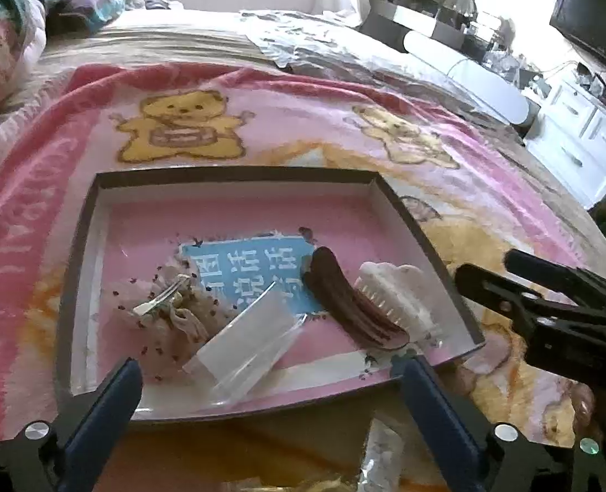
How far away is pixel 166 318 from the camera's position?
19.9 cm

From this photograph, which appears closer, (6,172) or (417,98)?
(6,172)

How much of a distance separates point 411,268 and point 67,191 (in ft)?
1.135

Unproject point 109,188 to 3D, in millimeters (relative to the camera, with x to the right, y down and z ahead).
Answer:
(-180, -57, 281)

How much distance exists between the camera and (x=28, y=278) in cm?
21.7

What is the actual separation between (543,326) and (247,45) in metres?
0.969

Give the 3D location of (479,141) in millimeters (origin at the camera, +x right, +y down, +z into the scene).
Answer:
(422, -253, 708)

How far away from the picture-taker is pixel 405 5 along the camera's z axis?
87.07 inches

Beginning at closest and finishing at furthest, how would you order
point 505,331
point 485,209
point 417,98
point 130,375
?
1. point 130,375
2. point 505,331
3. point 485,209
4. point 417,98

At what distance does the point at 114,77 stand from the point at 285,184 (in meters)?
0.375

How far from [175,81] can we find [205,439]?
55.2 cm

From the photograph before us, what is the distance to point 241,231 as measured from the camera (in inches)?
12.18

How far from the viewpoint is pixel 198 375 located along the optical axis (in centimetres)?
18.6

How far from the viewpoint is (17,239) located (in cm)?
23.8

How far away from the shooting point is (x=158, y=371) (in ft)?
0.617

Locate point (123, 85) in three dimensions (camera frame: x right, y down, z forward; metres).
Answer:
(-0.286, -0.271, 0.458)

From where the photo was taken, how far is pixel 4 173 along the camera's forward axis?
0.283m

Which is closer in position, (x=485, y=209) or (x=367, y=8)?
(x=485, y=209)

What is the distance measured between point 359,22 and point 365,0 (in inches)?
8.57

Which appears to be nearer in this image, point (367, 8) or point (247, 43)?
point (247, 43)

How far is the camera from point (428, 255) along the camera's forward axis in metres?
0.309

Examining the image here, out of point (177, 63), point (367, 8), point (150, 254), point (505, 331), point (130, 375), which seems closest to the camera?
point (130, 375)

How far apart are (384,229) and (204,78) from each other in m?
0.423
